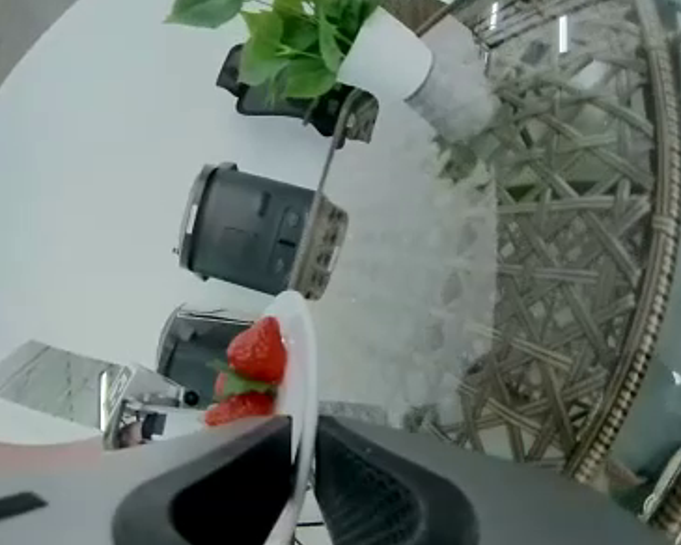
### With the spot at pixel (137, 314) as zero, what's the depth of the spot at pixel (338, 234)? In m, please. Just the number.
-1.28

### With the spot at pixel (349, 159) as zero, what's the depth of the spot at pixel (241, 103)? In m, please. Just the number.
0.90

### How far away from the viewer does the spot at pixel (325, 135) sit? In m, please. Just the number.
1.54

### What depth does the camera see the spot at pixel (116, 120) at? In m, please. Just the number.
1.44

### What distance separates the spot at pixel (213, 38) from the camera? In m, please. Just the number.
1.51

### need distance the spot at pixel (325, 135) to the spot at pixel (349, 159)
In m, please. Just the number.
1.18

